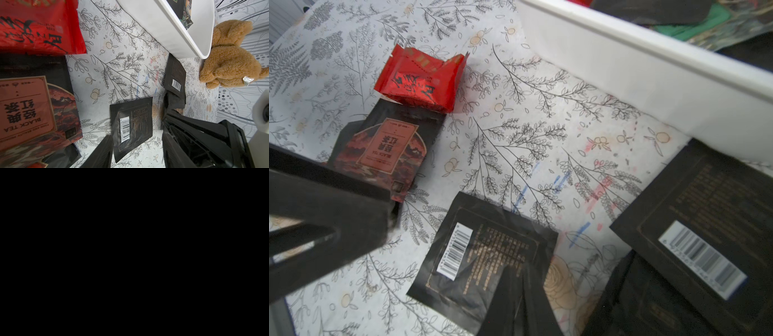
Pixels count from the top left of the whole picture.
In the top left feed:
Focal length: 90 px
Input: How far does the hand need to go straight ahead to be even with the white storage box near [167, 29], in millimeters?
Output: 107
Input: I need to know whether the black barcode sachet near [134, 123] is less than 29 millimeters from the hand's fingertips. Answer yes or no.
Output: No.
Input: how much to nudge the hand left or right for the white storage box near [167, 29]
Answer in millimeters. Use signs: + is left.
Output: -50
